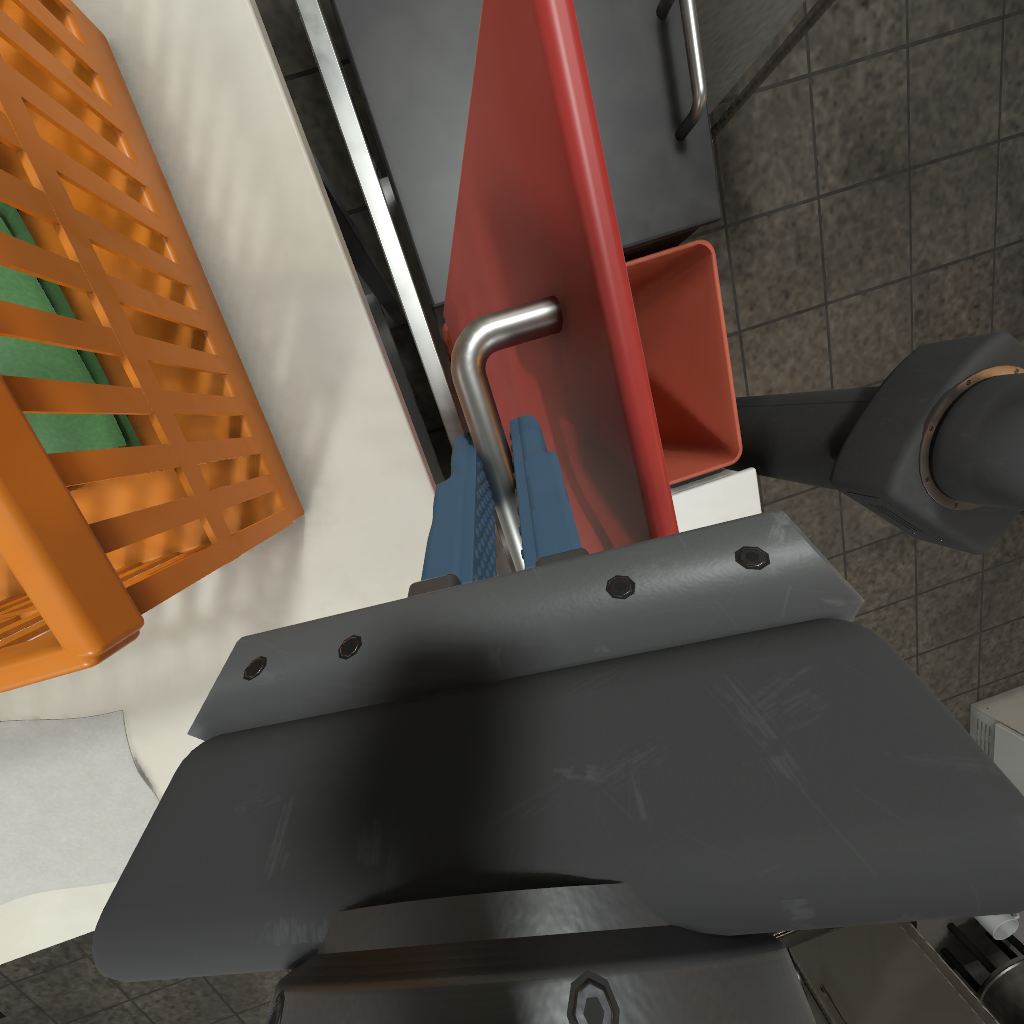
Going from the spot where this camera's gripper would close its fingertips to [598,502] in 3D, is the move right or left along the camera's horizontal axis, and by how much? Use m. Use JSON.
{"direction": "right", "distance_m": 0.040}

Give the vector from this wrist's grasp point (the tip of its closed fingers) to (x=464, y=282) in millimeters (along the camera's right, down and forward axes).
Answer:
(-27, -125, 97)

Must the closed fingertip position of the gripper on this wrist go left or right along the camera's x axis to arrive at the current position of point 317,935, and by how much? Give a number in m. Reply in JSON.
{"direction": "left", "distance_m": 0.018}

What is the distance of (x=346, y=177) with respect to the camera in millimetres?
1015

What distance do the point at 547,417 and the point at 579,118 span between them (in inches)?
4.06

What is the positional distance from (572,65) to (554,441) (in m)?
0.119

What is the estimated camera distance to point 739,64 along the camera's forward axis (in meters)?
0.746

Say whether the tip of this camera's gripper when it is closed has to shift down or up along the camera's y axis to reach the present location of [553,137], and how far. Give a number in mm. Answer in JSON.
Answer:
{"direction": "up", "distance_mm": 70}

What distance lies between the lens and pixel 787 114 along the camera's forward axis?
1.101m

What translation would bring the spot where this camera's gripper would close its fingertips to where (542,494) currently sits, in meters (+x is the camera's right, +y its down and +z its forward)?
(0.013, 0.022, -0.047)

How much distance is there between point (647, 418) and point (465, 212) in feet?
0.536

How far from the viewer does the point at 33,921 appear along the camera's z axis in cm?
43.0

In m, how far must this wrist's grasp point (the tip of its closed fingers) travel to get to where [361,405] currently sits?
0.239

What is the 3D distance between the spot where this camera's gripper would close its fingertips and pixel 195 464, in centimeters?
20.8

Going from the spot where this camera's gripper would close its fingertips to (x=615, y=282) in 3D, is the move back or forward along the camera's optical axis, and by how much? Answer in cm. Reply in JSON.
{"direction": "back", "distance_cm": 5.2}

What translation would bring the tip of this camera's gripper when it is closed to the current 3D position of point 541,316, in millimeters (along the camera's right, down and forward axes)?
(14, -39, -26)

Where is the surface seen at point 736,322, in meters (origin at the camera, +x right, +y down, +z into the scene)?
(0.733, -0.619, 1.227)

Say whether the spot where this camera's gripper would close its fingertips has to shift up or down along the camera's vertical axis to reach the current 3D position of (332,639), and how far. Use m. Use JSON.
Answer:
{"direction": "down", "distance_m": 0.052}

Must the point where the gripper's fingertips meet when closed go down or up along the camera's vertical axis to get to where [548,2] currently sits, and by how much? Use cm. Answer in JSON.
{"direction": "up", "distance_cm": 8.8}

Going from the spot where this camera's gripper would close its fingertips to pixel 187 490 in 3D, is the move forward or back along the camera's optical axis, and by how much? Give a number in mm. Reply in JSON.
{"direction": "forward", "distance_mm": 73}
